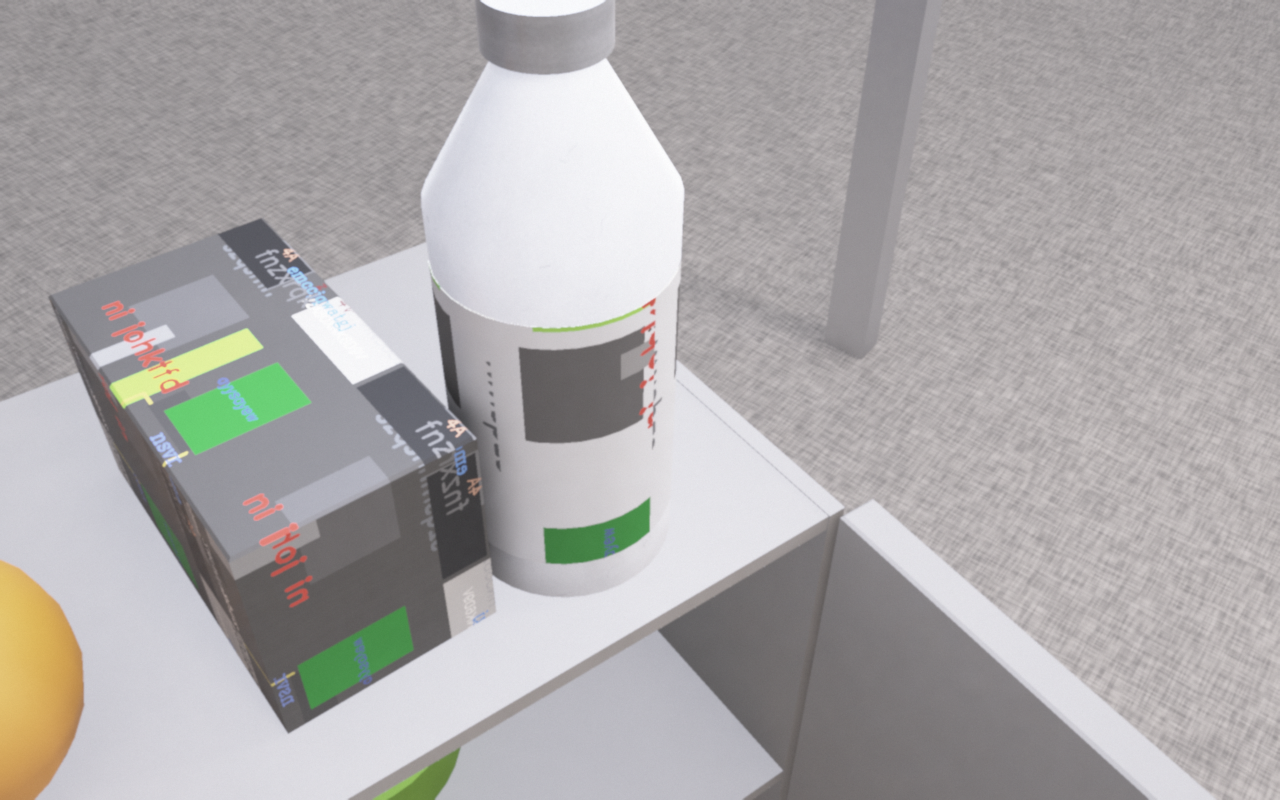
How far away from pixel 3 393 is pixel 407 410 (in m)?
2.16

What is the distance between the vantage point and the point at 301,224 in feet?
8.40

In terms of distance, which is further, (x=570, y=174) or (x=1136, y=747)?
(x=1136, y=747)

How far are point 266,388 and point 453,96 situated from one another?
2812 millimetres

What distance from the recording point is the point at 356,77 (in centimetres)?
305.1

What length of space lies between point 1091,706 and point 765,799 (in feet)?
0.68

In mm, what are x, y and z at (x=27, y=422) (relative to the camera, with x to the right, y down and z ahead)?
(-203, 7, 394)

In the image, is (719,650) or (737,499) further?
(719,650)

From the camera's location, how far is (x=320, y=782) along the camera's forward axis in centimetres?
29.9

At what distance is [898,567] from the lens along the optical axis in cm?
35.3

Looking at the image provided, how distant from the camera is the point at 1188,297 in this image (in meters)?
2.41

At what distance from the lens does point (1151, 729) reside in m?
1.67

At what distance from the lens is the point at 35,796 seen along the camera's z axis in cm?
27.9

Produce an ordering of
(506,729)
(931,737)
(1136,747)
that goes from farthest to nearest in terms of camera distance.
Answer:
(506,729) → (931,737) → (1136,747)

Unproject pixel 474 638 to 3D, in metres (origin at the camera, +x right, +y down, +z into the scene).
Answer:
(-0.046, 0.067, 0.332)

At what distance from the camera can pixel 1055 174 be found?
108.16 inches

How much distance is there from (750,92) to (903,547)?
9.162 feet

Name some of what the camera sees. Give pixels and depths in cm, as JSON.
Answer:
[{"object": "bottle", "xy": [559, 299], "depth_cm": 27.0}]
